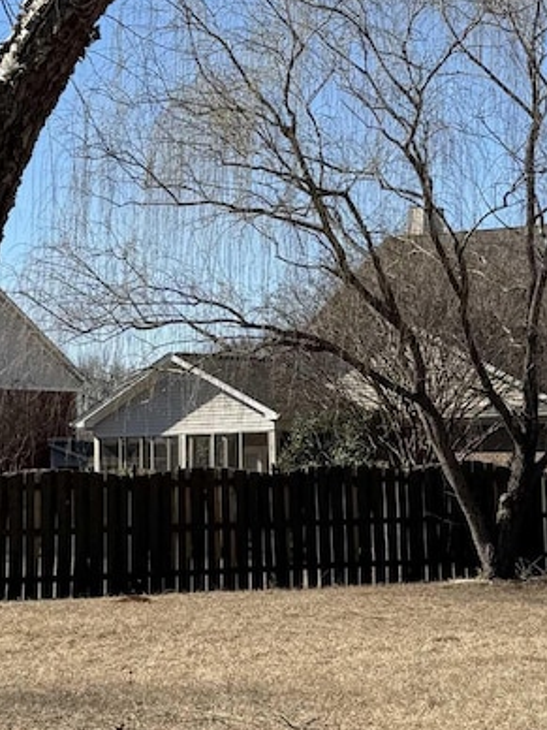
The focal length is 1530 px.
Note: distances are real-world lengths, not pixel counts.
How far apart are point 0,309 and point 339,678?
2591cm

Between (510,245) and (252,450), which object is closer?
(510,245)

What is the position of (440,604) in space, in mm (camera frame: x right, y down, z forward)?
(1669, 2387, 15574)

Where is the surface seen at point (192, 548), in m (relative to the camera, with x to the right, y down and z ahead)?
(-0.94, 2.12, 17.95)

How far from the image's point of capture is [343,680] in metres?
10.0

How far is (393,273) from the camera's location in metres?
18.9

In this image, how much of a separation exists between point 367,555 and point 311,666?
811 cm

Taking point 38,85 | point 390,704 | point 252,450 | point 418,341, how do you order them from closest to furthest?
1. point 38,85
2. point 390,704
3. point 418,341
4. point 252,450

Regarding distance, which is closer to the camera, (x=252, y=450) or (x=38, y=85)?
(x=38, y=85)

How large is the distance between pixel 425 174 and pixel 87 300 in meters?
4.12

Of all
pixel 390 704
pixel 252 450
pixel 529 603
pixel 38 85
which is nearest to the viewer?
pixel 38 85

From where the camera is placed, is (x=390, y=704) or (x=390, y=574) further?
(x=390, y=574)

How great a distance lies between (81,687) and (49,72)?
6.88 metres

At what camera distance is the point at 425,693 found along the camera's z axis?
30.5 feet

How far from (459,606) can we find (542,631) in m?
2.47

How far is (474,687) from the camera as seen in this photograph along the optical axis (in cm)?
949

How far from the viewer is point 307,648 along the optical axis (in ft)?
39.1

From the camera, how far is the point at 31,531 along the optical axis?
1720 cm

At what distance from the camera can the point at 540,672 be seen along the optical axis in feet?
33.2

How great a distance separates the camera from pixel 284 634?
12930 mm

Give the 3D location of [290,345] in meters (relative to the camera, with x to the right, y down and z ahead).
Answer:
(0.19, -0.23, 17.68)

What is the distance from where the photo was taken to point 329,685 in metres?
9.78

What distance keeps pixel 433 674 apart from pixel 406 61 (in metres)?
8.22
